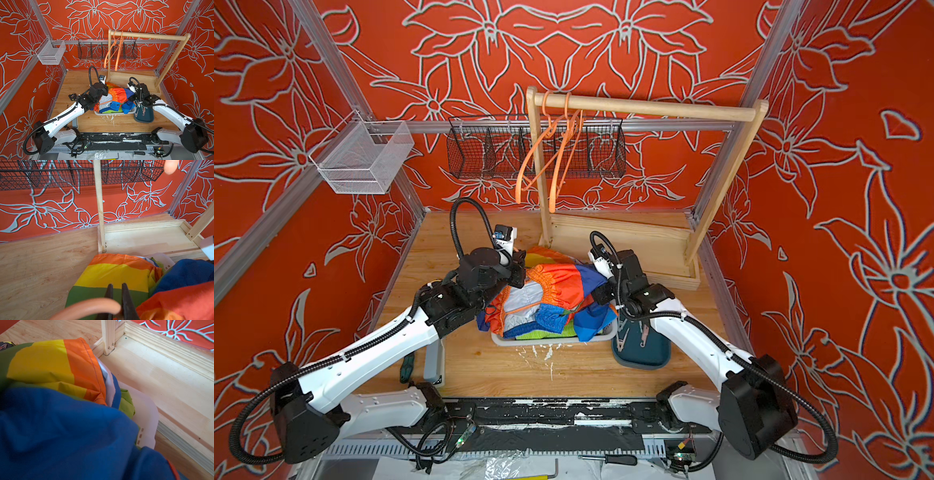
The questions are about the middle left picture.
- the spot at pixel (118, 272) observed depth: 26.7 centimeters
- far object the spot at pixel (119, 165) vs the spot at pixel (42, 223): the spot at pixel (42, 223)
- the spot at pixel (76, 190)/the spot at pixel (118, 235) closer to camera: the spot at pixel (76, 190)
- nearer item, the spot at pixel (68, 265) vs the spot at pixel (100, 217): the spot at pixel (100, 217)
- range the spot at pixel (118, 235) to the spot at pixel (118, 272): 27.7 centimeters
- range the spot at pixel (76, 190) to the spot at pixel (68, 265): 33.1 centimeters
